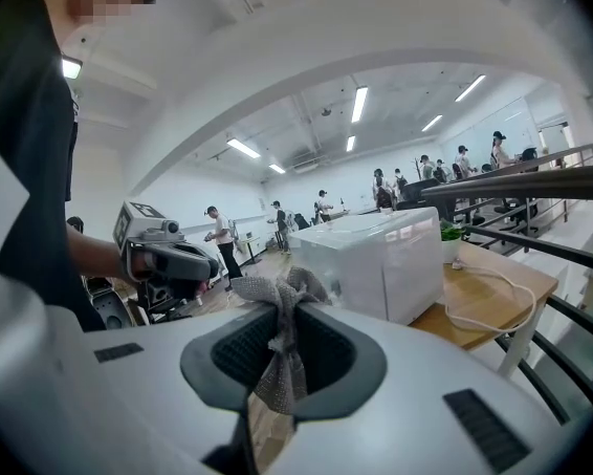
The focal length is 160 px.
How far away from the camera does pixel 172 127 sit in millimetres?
1297

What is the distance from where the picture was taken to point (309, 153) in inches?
208.63

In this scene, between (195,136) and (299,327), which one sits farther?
(195,136)

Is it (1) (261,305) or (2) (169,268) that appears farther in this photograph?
(2) (169,268)

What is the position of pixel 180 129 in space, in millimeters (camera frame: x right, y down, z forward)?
(-1294, -1182, 1273)

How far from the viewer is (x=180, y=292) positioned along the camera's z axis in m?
0.206

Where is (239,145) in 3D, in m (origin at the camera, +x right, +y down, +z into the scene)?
(-1.281, -2.058, 3.066)

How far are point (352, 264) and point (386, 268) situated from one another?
7.8 centimetres

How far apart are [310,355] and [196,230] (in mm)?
3938

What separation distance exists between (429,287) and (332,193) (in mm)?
5438

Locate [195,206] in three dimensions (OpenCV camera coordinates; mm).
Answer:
(-2385, -709, 3277)

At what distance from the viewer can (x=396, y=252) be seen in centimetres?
28.1

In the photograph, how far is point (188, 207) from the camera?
3.095 m

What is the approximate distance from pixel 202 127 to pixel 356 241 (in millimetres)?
1793

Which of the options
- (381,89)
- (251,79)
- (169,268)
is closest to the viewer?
(169,268)

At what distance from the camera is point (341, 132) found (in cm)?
447.0

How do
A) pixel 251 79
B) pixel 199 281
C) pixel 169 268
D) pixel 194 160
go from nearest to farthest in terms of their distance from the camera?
pixel 169 268, pixel 199 281, pixel 251 79, pixel 194 160

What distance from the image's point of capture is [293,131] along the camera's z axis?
381.9 centimetres

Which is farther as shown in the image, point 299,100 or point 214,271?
point 299,100

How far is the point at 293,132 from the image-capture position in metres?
3.871

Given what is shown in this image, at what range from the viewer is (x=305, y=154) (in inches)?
209.87

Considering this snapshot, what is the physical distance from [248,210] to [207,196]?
1633mm

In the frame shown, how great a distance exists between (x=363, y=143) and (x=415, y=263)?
607.0 cm
